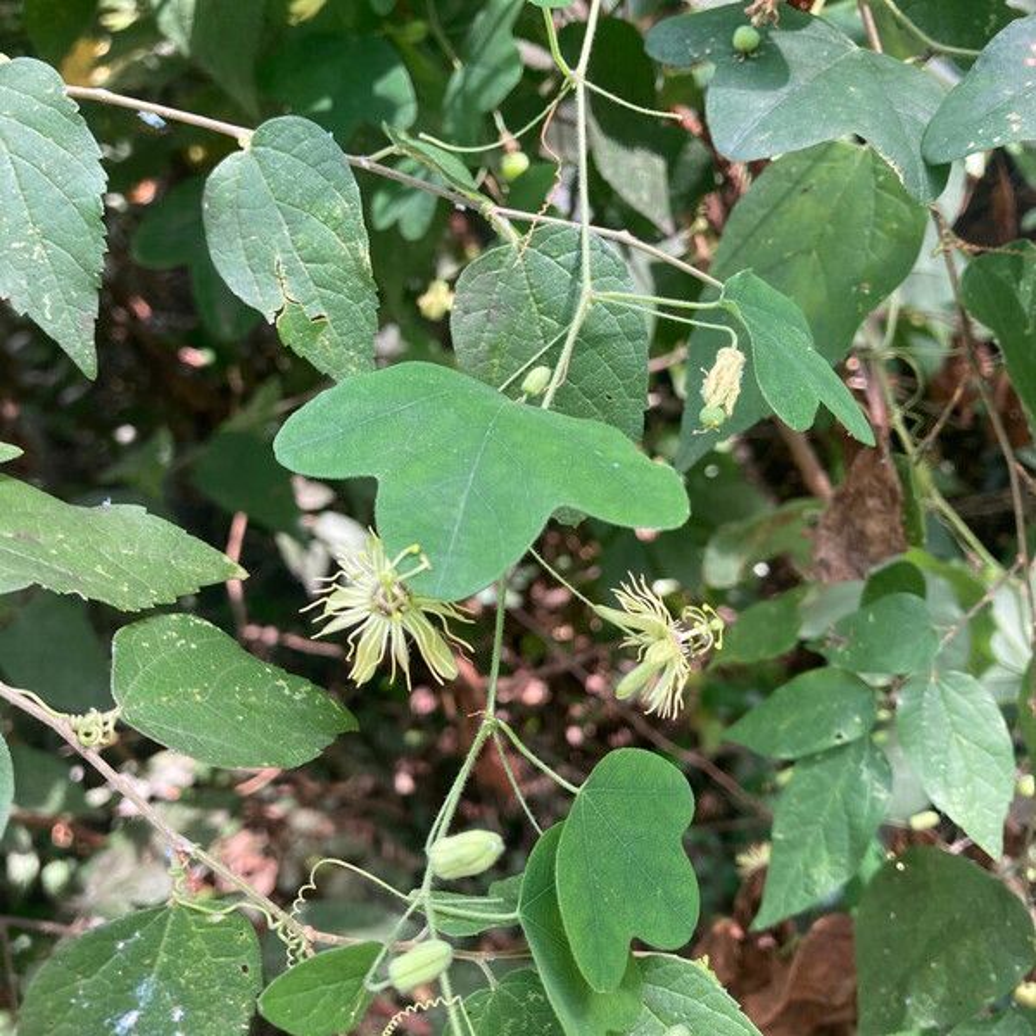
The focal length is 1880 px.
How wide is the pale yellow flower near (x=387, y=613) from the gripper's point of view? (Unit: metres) Close to 0.024 m.
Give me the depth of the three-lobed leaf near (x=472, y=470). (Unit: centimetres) Approximately 29.3 cm.
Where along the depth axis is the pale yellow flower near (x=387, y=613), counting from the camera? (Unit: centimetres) Somewhere near 32.9 cm.
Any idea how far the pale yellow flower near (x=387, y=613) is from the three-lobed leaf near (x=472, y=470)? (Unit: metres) approx 0.046 m
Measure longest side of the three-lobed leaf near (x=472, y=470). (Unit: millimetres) close to 65 mm
